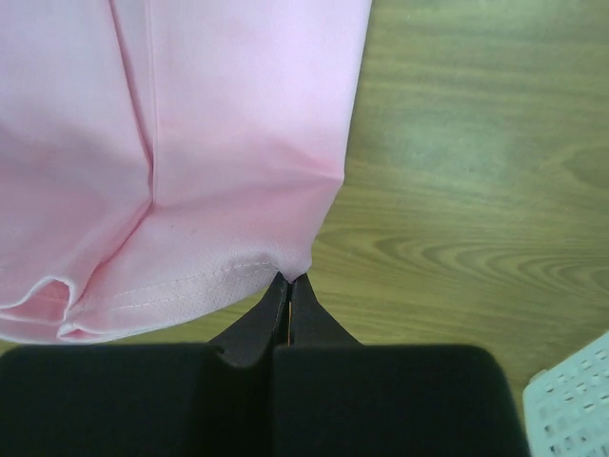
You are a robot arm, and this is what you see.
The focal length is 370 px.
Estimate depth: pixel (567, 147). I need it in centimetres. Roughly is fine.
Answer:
19 cm
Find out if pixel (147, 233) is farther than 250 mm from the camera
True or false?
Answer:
False
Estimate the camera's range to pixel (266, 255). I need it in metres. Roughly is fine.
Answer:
0.15 m
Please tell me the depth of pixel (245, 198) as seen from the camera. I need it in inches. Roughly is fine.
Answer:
8 in
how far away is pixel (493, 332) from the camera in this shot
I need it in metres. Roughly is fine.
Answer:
0.26 m
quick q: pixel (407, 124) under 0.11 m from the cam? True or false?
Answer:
False
